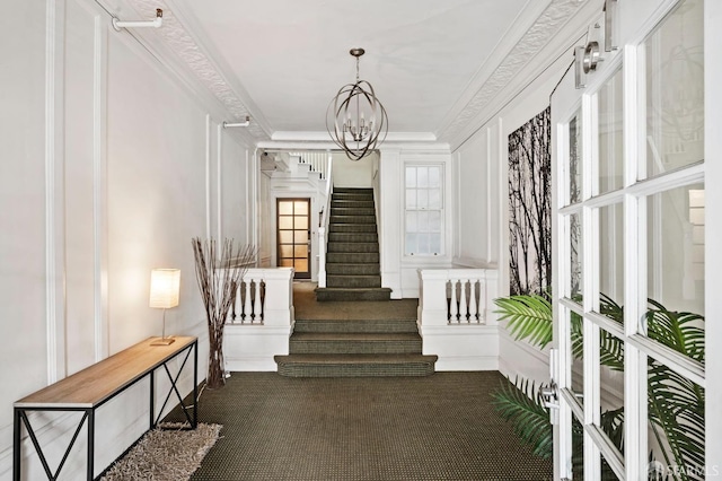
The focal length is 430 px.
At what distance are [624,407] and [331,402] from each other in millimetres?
2988

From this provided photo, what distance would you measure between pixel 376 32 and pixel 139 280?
2.42 m

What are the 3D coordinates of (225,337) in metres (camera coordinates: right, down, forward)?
(-1.43, 1.02, 4.50)

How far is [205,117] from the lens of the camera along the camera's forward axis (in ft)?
14.0

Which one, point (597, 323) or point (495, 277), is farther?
point (495, 277)

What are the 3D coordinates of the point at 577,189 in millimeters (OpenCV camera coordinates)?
(658, -156, 1300)

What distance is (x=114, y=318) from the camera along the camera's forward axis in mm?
2621

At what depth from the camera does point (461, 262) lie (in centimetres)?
586

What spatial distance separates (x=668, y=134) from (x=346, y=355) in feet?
13.2

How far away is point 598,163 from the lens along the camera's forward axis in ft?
3.60

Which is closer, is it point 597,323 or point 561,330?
point 597,323

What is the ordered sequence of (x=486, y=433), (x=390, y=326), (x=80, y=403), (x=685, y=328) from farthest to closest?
(x=390, y=326) > (x=486, y=433) > (x=80, y=403) > (x=685, y=328)

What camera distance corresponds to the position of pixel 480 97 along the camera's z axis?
4.32 metres

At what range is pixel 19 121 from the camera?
1841mm

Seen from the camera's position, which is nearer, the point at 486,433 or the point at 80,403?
the point at 80,403

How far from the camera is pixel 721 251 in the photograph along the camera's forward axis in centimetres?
60

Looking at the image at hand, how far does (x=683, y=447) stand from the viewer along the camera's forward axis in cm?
80

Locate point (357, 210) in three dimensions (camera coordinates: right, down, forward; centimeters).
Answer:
(-8, -59, 849)

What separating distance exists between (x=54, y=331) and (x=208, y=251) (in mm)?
2205

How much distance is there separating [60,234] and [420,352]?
3.44 metres

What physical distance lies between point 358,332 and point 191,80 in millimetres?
3029

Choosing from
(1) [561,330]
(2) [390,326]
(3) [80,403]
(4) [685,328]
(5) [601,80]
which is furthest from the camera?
(2) [390,326]

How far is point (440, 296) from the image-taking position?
15.0 feet
